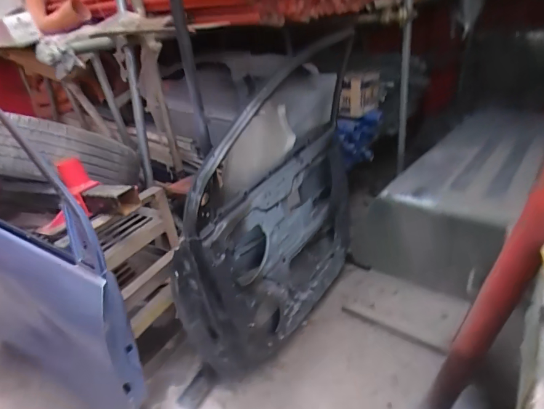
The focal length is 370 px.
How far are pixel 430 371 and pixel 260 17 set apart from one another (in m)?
1.441

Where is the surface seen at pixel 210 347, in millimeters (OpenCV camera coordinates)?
(-208, 487, 1243)

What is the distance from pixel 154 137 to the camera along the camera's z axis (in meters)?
2.046

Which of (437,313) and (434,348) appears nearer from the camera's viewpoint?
(434,348)

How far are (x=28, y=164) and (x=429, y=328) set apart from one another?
1.645 metres

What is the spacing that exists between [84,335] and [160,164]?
120.4 centimetres

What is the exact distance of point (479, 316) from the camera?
0.819m

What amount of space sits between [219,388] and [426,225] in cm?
101.2

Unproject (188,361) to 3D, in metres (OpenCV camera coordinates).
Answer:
(-0.319, 0.601, 1.396)

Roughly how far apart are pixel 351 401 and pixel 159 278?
2.659 feet

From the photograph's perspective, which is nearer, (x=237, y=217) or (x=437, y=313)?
(x=237, y=217)

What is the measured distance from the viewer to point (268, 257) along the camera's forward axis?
131.7 cm

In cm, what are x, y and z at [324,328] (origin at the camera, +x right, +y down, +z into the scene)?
(21.8, 51.3, 151.1)

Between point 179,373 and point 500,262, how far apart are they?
3.769 ft

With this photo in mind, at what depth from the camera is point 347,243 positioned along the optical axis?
1.751m

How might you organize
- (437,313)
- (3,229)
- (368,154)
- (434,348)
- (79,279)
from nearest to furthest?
(79,279) → (3,229) → (434,348) → (437,313) → (368,154)

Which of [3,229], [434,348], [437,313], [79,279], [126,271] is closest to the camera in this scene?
[79,279]

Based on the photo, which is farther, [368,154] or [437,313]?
[368,154]

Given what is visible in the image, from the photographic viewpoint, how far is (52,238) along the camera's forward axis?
3.974 feet

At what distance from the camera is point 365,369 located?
4.272 feet

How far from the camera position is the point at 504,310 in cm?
78.1

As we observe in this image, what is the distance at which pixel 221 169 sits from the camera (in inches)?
68.21

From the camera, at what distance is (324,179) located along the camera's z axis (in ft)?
5.412
